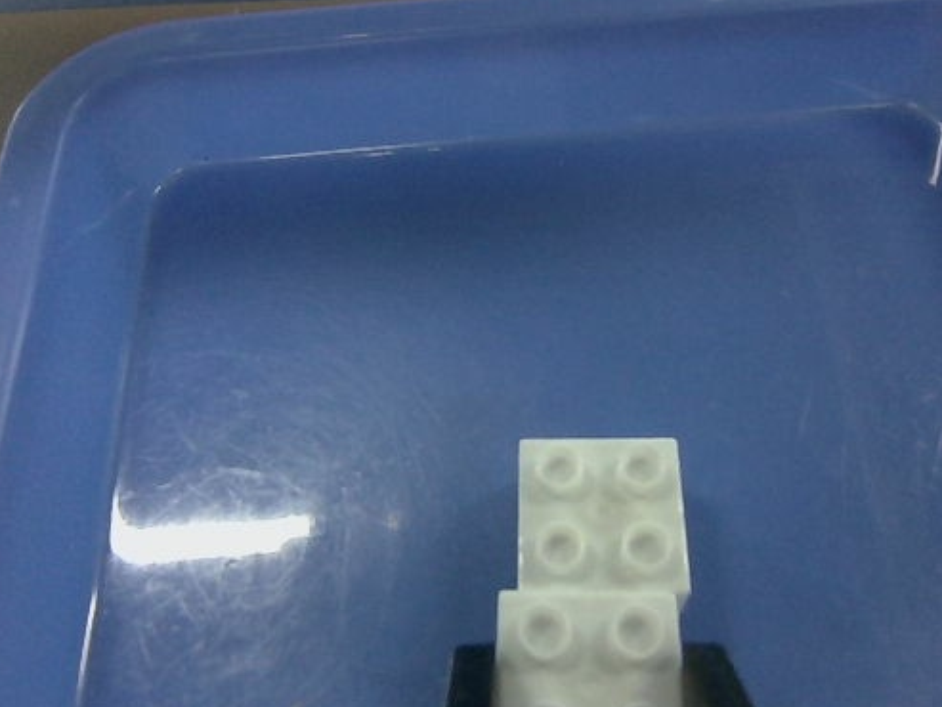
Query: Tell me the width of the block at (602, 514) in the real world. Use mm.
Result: Roughly 32mm.
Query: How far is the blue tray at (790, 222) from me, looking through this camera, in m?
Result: Roughly 0.232m.
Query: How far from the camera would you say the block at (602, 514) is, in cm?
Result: Roughly 17.2cm.
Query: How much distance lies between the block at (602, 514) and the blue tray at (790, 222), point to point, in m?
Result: Roughly 0.105m.
